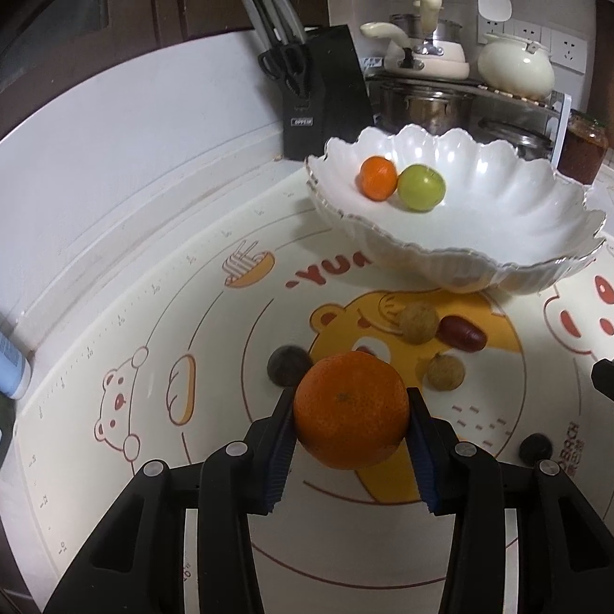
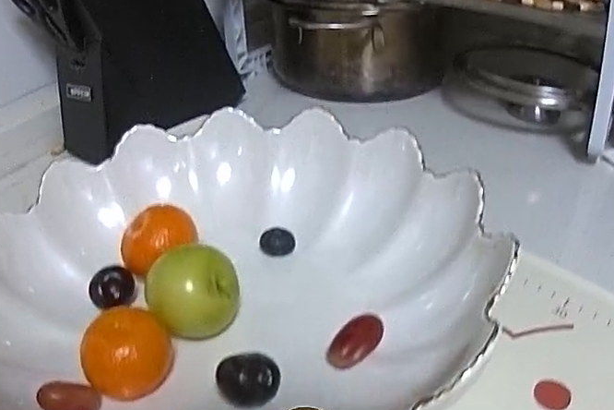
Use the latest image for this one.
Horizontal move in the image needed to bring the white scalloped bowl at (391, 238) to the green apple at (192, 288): left.
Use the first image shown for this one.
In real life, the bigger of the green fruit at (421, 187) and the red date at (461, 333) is the green fruit.
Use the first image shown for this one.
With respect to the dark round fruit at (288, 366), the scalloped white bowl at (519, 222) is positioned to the right in the frame.
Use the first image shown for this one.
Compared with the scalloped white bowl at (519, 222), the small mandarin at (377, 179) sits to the left in the photo.
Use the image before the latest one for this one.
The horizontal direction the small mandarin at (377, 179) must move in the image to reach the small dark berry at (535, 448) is right.
